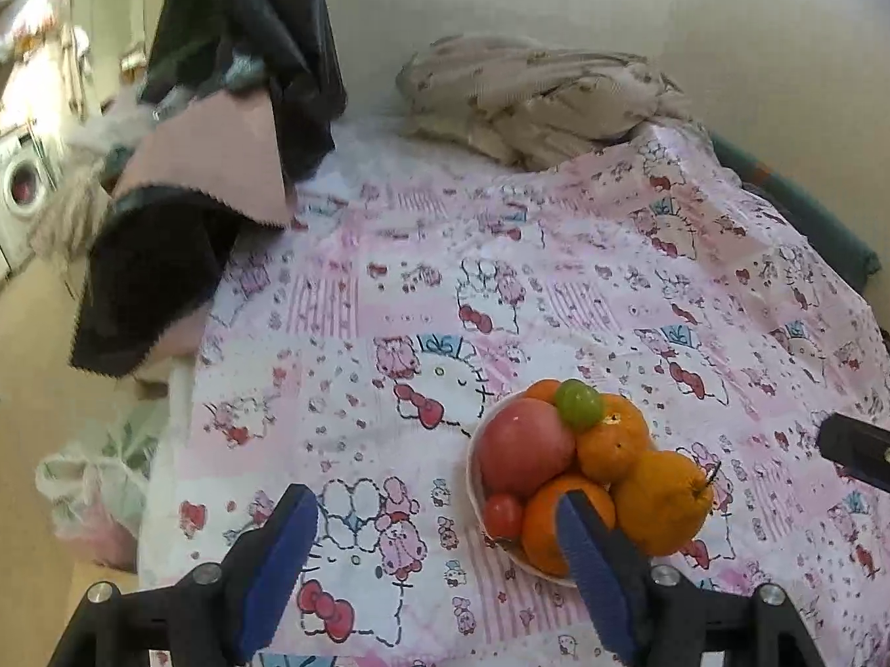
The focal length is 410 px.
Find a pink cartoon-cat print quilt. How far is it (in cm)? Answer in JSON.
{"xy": [419, 292], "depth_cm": 49.6}
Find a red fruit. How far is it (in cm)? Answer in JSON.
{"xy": [525, 446], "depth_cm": 28.7}
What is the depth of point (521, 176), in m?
0.807
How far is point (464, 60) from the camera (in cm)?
82.1
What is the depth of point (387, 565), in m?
0.282
